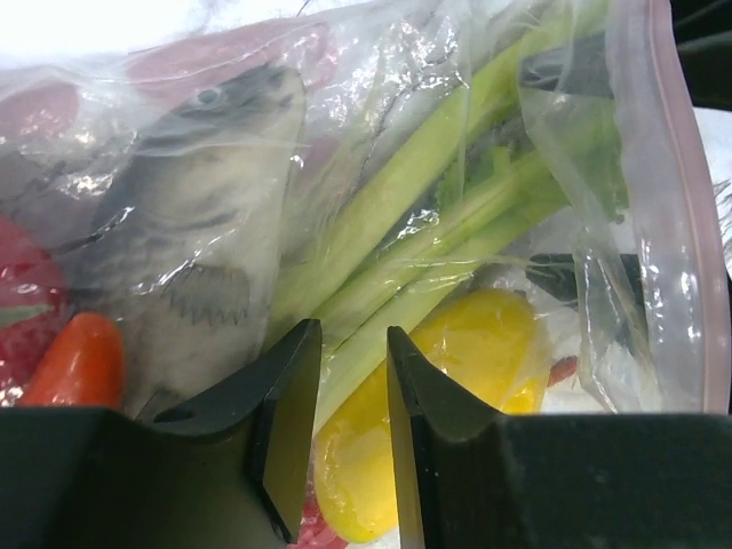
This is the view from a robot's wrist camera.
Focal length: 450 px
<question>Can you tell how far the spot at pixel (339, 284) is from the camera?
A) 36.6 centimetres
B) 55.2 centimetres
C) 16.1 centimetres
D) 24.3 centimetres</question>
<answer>C) 16.1 centimetres</answer>
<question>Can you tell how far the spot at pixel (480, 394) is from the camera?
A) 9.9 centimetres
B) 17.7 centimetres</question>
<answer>B) 17.7 centimetres</answer>
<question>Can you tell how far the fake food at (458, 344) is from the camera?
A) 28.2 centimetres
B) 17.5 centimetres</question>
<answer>B) 17.5 centimetres</answer>
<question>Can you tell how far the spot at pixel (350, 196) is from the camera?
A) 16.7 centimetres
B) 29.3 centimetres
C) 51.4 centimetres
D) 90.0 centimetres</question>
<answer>A) 16.7 centimetres</answer>
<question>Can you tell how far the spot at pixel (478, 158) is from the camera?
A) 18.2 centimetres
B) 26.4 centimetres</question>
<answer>A) 18.2 centimetres</answer>
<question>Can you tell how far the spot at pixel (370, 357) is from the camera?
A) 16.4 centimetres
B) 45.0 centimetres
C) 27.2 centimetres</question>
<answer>A) 16.4 centimetres</answer>
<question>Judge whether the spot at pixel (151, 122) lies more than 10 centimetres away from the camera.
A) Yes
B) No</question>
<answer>A) Yes</answer>
